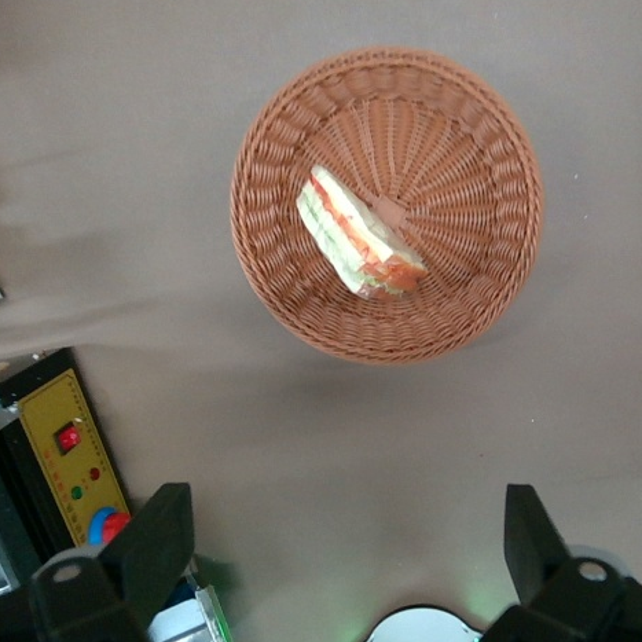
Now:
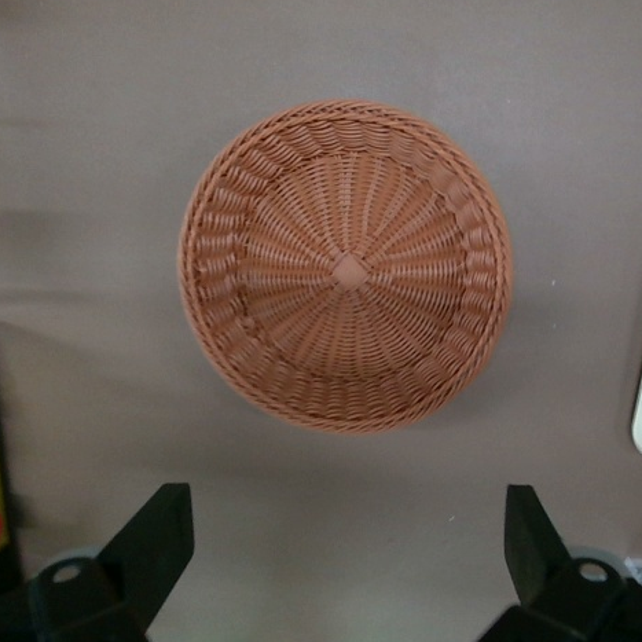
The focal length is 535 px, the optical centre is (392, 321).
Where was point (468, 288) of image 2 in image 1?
[499, 200]
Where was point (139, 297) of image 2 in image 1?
[201, 289]
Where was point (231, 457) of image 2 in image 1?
[319, 414]
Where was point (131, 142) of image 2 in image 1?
[159, 146]
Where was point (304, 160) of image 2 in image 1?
[322, 120]
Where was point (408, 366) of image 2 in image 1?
[462, 287]
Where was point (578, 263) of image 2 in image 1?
[595, 151]
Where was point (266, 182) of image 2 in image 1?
[292, 149]
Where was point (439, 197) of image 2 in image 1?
[453, 122]
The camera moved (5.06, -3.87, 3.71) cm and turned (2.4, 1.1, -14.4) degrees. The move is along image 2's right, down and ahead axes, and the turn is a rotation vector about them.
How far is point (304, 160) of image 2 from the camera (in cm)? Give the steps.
Same point in image 1: (322, 120)
Lens distortion: small
With the camera's turn undone = (322, 120) rotated by (-2.4, -1.1, 14.4) degrees = (362, 133)
Parallax in x = 362 - 304 = 58 px
Pixels from centre = 362 - 392 = -30 px
Depth = (focal length * move right - pixels from centre * move ahead) / parallax = (535 * 5.06 - (-30) * 3.71) / 58 = (2707.1 - (-111.3)) / 58 = 2818.4 / 58 = 48.6 cm
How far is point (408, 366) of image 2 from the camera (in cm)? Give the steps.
Same point in image 1: (462, 287)
Lens distortion: small
With the camera's turn undone = (462, 287) rotated by (-2.4, -1.1, 14.4) degrees = (455, 326)
Parallax in x = 455 - 408 = 47 px
Pixels from centre = 455 - 392 = 63 px
Depth = (focal length * move right - pixels from centre * move ahead) / parallax = (535 * 5.06 - 63 * 3.71) / 47 = (2707.1 - 233.73) / 47 = 2473.37 / 47 = 52.6 cm
